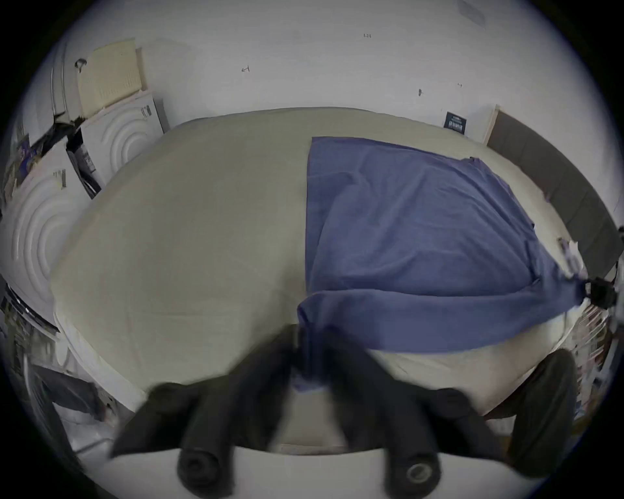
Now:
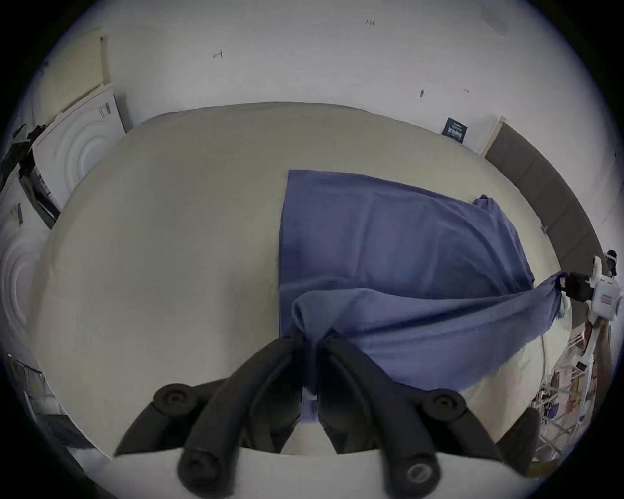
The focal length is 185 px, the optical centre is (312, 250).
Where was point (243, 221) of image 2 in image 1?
[282, 160]
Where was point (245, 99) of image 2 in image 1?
[269, 106]
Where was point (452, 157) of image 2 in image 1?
[448, 140]
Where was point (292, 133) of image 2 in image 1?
[311, 123]
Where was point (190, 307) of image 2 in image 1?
[243, 196]
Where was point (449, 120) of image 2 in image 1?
[449, 114]
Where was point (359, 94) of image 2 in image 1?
[365, 97]
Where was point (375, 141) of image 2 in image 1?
[377, 127]
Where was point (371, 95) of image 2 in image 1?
[375, 97]
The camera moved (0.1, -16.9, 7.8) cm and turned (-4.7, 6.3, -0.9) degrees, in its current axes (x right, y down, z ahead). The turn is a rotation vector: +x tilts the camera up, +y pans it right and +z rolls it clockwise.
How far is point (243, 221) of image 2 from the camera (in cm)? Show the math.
In image 1: (282, 160)
Lens distortion: too large to triangulate
Depth by eye: about 23.8 cm
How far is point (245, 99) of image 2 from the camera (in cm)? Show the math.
In image 1: (269, 106)
Lens distortion: too large to triangulate
Depth by eye: about 63.2 cm
